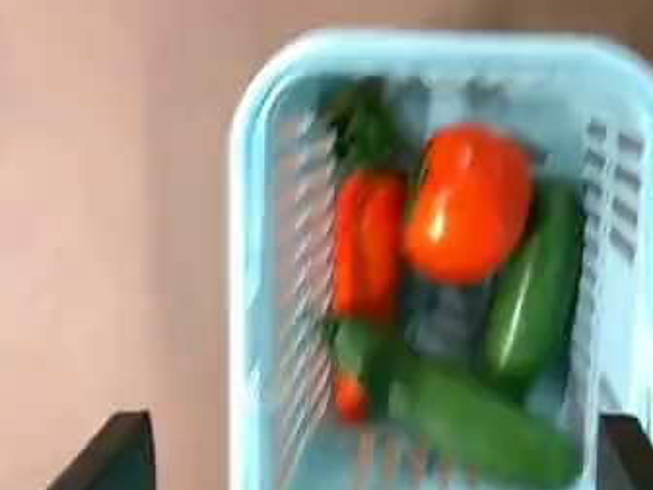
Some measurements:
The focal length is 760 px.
[request] left/right distance from the fingertips to the long red pepper
Report lengths in millimeters. Leave out the unit. Use signs: + is right.
[reply] -27
[request] left/right distance from the fingertips to the tomato
Report lengths in millimeters. Leave out the unit. Use signs: + is right.
[reply] 34
[request] left/right distance from the fingertips to the shopping basket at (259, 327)
Report lengths in millimeters. Leave out the unit. Positive means right.
[reply] -68
[request] Along the direction of approach, how far does the long red pepper lie ahead of the tips in millimeters? Leave out the unit.
[reply] 293
[request] What's the remaining forward stroke to the shopping basket in millimeters? Leave out the unit.
[reply] 192
[request] tcp to the tomato along the approach axis, how far
Report lengths in millimeters. Leave out the unit.
[reply] 253
